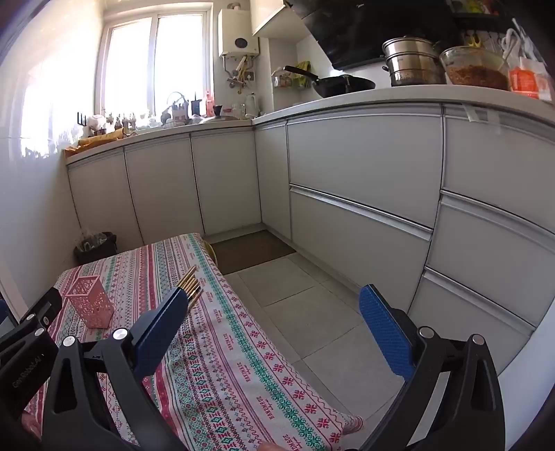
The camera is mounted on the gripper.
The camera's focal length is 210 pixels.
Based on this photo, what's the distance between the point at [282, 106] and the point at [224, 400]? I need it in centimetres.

178 centimeters.

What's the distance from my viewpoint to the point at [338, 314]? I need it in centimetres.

77 centimeters.

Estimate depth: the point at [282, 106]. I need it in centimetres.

151 centimeters.

